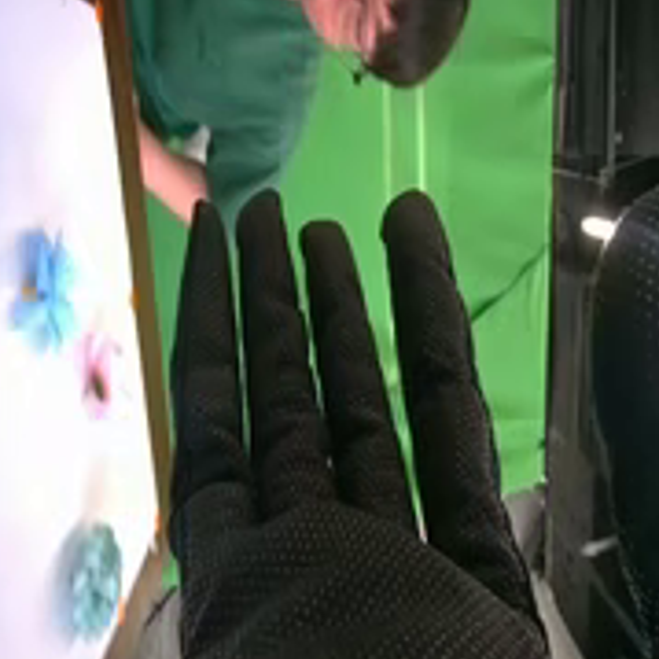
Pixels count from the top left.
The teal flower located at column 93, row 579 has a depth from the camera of 288 mm.
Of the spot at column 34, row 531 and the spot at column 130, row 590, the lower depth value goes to the spot at column 34, row 531.
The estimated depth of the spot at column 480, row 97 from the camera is 1381 mm.
